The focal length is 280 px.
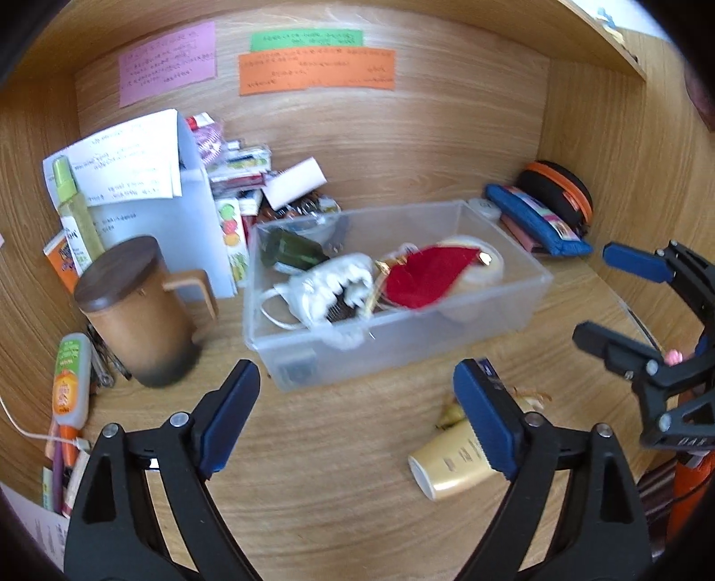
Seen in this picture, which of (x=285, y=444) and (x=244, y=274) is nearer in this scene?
(x=285, y=444)

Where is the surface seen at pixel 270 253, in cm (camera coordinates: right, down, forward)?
(-8.2, -3.4, 24.7)

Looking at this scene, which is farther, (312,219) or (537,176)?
(537,176)

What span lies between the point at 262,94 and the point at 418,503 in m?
0.444

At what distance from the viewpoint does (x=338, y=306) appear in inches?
8.71

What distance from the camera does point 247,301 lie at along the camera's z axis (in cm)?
18.3

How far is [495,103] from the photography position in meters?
0.340

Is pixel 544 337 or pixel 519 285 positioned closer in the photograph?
pixel 519 285

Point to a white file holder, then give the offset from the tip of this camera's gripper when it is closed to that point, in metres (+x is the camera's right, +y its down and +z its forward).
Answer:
(179, 210), offset (-0.175, -0.112, 0.090)

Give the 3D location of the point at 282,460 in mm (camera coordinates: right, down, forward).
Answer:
(-54, 122, 164)

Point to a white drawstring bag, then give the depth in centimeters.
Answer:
(331, 282), 21.2 centimeters

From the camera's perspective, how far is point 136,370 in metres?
0.171

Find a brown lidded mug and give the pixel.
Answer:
[134, 313]

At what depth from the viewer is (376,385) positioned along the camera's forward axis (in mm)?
217

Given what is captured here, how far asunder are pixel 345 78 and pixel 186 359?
14.66 inches

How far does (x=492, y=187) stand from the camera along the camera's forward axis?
42.6cm

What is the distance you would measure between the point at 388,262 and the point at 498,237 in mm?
132

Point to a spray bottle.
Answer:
[72, 201]

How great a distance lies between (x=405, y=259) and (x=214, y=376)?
199mm

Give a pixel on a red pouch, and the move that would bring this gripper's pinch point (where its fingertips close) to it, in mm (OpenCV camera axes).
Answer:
(425,277), offset (49, -44, 68)

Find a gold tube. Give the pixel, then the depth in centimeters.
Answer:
(452,465), 14.0 centimeters

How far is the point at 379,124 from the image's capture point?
1.111 ft

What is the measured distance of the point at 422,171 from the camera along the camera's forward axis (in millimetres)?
402
